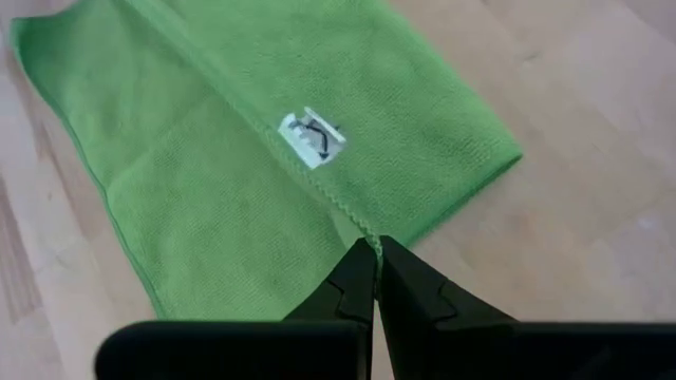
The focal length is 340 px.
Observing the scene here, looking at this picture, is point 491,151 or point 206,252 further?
point 206,252

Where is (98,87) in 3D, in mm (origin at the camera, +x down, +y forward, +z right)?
(-76, 242, -172)

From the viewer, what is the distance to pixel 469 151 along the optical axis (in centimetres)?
16.7

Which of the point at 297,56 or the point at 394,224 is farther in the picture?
the point at 297,56

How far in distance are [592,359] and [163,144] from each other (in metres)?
0.234

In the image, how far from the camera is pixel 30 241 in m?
0.230

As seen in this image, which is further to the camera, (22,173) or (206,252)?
(22,173)

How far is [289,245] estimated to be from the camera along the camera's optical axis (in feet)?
0.601

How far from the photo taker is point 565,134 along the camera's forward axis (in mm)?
160

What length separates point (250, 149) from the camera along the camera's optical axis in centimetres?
20.0

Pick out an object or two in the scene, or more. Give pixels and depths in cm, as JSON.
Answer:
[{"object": "small white tag", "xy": [312, 137], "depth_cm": 19.0}]

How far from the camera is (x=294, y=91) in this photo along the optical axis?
199 mm

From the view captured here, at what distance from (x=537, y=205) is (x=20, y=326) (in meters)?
0.312

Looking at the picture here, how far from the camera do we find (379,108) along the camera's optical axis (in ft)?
0.602

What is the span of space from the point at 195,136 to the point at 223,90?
33 millimetres

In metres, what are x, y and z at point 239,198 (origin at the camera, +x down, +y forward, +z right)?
(0.003, 0.196, -0.058)

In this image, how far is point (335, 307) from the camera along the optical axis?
0.062 m

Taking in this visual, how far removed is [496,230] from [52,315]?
26.6 cm
